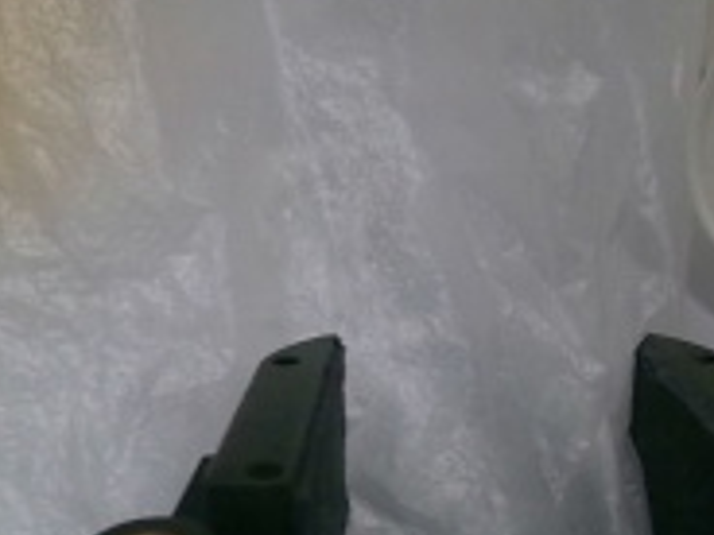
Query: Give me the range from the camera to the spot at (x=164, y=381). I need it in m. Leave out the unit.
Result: 0.100
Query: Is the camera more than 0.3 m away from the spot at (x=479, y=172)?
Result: No.
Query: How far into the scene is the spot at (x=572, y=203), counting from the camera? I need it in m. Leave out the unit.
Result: 0.118
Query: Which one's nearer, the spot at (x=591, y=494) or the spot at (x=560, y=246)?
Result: spot at (x=591, y=494)
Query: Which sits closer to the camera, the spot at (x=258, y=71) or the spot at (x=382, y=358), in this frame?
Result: spot at (x=382, y=358)
